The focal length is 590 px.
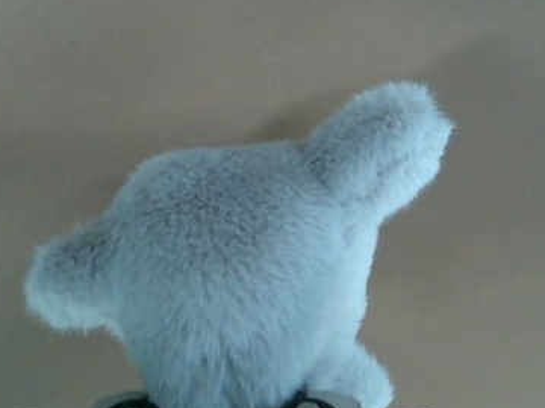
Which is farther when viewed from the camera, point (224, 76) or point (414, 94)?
point (224, 76)

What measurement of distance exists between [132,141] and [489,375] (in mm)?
197

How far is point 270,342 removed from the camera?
4.81 inches

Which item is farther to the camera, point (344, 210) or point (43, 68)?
point (43, 68)

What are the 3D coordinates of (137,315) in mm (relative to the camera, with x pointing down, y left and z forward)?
(23, 29, 126)

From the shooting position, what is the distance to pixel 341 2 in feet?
0.73

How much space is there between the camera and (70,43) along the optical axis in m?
0.23

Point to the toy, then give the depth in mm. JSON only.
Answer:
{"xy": [236, 269], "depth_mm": 123}

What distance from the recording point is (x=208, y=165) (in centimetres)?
13.8

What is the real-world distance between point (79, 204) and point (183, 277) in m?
0.14

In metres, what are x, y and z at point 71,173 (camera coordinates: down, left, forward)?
(-0.013, 0.085, 0.247)

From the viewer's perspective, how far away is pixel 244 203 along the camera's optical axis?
130 millimetres

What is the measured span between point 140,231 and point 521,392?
23.0 centimetres

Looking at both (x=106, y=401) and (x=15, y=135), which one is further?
(x=15, y=135)

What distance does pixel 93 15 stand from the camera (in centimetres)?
22.3

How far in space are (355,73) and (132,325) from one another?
146 mm

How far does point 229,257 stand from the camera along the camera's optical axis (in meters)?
0.12

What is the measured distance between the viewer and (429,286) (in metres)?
0.27
